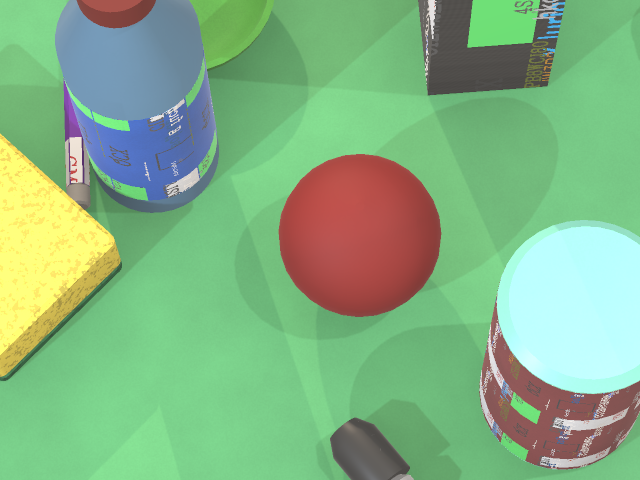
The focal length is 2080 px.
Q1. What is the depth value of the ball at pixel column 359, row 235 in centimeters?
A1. 81.8 cm.

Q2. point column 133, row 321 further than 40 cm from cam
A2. Yes.

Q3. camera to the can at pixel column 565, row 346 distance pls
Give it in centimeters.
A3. 74.1 cm.

